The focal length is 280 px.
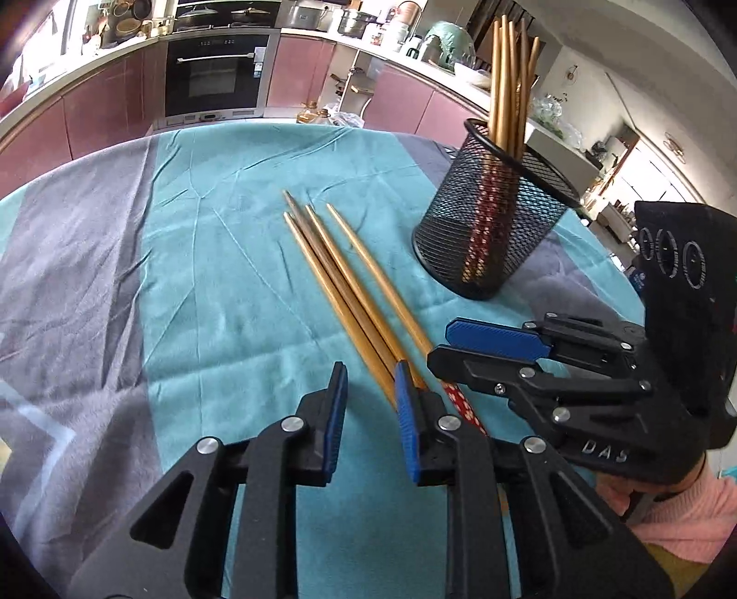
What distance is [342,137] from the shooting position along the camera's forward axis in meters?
0.252

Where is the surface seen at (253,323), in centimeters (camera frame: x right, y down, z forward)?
(-5.4, 1.2, 12.3)

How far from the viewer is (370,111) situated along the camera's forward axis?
3.825ft

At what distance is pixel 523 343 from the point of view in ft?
0.418

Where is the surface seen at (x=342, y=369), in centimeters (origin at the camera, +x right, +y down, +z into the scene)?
(-1.1, 2.9, 11.2)

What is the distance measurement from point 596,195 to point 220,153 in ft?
17.929

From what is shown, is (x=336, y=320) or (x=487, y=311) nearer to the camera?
(x=336, y=320)

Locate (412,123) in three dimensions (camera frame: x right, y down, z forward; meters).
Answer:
(0.155, -0.645, 0.905)

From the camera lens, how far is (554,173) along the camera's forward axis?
14.5 cm

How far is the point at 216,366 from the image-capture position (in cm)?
10.5

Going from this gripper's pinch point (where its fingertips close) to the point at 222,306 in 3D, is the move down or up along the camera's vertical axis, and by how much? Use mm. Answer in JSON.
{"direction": "up", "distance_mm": 30}

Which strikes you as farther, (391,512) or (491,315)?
(491,315)

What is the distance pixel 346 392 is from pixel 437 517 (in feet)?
0.233

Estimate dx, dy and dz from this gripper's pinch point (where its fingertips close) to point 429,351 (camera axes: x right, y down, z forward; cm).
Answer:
(3.1, -0.7, 1.2)

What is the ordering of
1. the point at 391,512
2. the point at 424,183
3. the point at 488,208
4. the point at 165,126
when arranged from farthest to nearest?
the point at 165,126
the point at 424,183
the point at 488,208
the point at 391,512

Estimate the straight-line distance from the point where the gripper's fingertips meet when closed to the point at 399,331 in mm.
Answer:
29

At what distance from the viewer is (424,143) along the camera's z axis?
0.980 ft

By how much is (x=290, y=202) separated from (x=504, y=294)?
0.165m

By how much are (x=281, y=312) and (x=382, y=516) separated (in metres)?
0.102

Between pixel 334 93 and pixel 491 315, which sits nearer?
pixel 491 315

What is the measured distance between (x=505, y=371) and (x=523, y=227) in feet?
0.277

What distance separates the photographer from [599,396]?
75 mm

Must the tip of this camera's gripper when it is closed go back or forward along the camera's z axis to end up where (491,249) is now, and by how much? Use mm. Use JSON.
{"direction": "forward", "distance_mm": 24}

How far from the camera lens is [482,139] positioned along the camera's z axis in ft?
0.396

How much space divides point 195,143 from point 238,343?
0.627ft

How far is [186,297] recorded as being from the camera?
0.386ft

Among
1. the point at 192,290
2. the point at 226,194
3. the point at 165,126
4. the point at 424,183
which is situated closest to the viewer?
the point at 192,290
